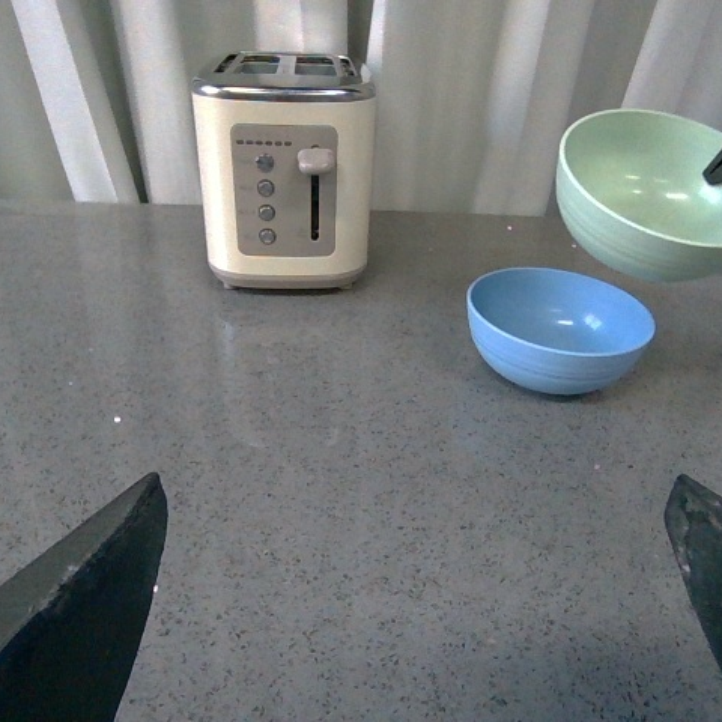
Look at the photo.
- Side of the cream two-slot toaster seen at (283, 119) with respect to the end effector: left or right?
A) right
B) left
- B
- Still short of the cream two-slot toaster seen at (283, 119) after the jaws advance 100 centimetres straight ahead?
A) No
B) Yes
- A
